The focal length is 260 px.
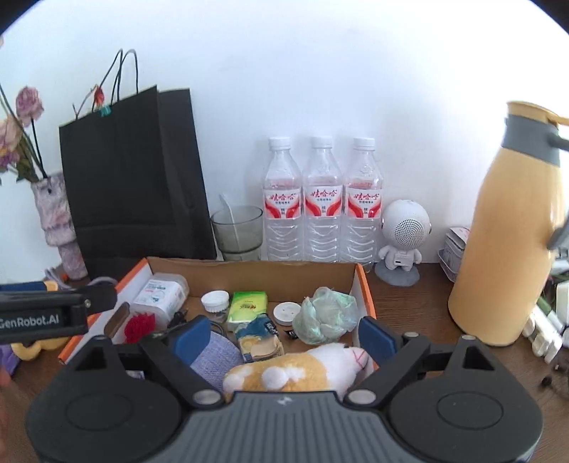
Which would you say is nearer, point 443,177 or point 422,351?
point 422,351

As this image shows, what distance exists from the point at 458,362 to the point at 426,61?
456 millimetres

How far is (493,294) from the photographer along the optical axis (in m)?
0.26

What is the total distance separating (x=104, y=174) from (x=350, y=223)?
15.89 inches

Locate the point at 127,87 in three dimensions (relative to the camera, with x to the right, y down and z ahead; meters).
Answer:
(-0.294, -0.313, 0.349)

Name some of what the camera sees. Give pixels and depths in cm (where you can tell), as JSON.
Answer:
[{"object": "cardboard box", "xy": [249, 272], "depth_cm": 37.6}, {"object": "plush toy", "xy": [295, 370]}]

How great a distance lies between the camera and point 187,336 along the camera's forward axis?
0.343ft

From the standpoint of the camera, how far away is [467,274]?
300 millimetres

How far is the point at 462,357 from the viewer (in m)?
0.07

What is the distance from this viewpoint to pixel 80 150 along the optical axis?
31.9cm

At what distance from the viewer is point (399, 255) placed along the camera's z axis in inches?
16.22

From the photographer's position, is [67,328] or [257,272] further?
[257,272]

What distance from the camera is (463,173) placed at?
38.3cm

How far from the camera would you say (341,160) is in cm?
38.6

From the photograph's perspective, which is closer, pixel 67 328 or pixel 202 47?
pixel 67 328

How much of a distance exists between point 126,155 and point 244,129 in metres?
0.19

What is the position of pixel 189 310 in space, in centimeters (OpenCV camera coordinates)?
(-14.7, 8.0, 37.8)

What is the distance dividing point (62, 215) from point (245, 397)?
56.6 centimetres
